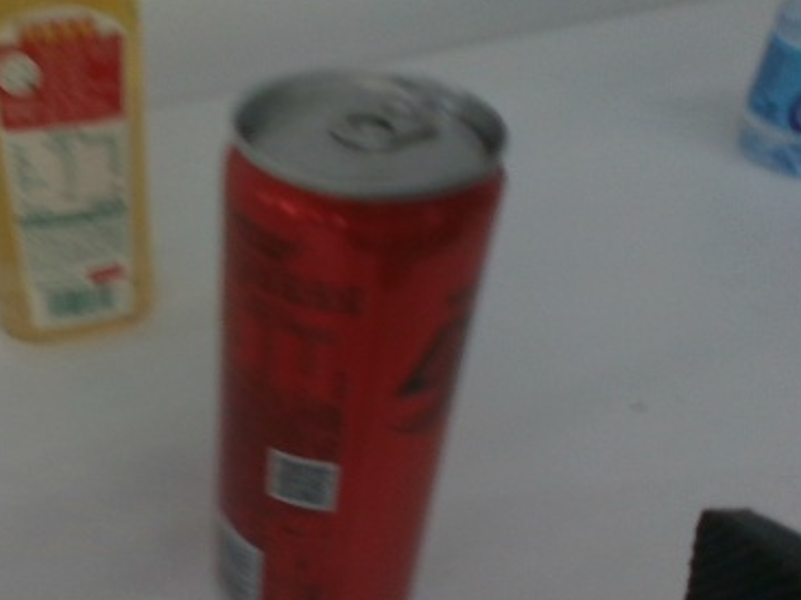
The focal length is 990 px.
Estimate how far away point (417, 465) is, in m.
0.23
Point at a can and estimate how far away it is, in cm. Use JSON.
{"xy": [365, 156], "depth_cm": 18.8}
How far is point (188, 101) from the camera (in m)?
0.60
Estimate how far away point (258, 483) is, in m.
0.24
